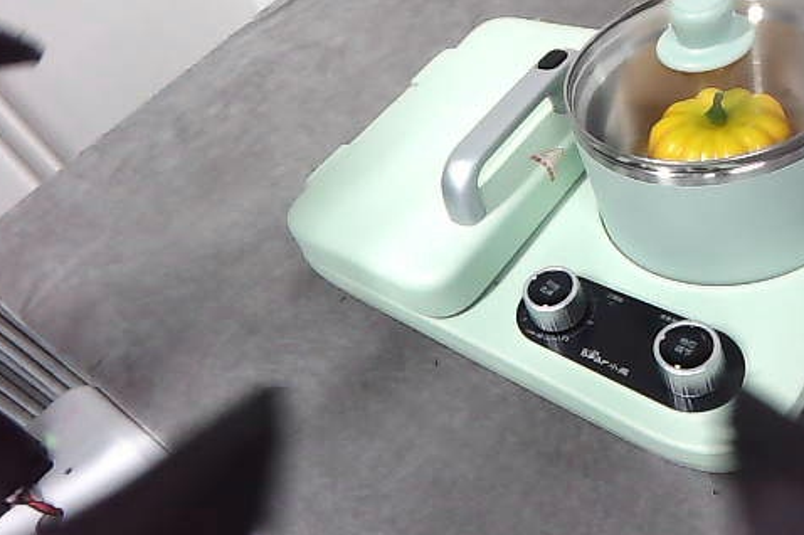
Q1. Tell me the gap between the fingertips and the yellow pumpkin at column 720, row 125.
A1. 0.341 meters

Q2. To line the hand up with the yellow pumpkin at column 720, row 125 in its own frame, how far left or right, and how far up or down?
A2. right: 0.125 meters / down: 0.032 meters

